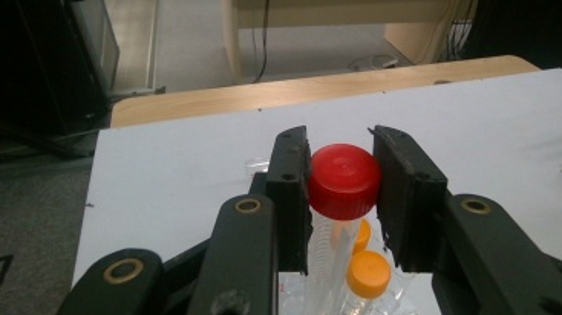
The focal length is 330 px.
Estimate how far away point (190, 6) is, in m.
2.656
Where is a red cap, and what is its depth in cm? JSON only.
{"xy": [345, 175], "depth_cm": 9.8}
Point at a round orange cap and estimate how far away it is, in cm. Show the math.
Pixel: (368, 272)
Edge pixels: (361, 295), (375, 253)
Apparent size = √((375 − 361)² + (295 − 253)²) = 44 px
Real size ≈ 2.1 cm
Depth = focal length × real size / apparent size = 330 × 2.1 / 44 = 15.8 cm
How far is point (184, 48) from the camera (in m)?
2.087
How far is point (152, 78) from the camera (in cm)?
178.4
